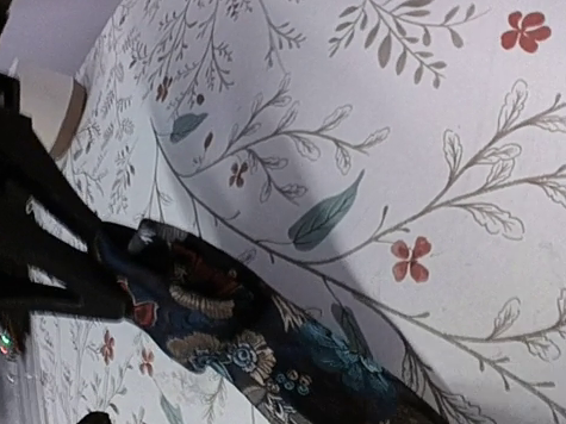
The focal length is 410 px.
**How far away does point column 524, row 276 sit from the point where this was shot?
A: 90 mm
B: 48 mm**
A

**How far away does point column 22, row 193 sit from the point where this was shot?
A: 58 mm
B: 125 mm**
B

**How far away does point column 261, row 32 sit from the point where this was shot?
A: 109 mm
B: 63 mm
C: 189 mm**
C

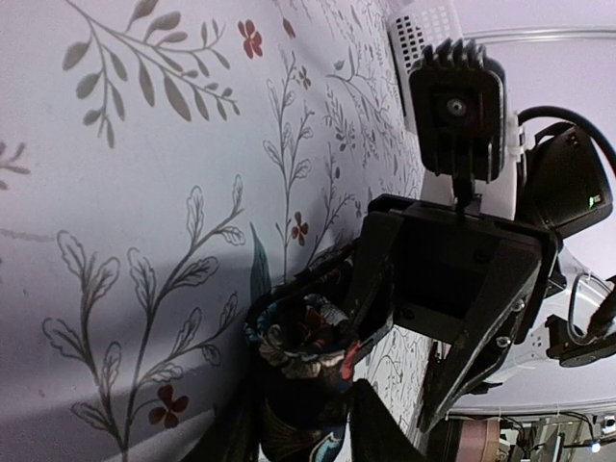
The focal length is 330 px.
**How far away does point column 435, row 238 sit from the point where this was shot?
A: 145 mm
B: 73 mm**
A

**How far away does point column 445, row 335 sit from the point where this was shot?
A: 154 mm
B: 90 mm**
A

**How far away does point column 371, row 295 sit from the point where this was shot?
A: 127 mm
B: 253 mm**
A

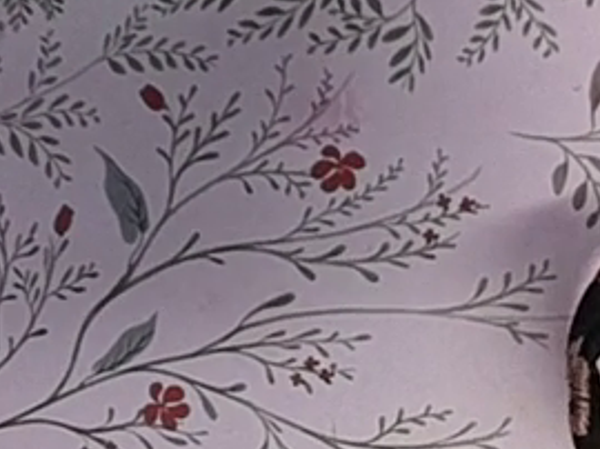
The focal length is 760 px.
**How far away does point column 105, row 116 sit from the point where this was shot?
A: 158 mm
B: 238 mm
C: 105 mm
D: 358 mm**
B

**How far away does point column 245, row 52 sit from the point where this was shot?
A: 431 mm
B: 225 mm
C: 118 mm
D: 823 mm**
B

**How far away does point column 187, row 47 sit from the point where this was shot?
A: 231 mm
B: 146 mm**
A

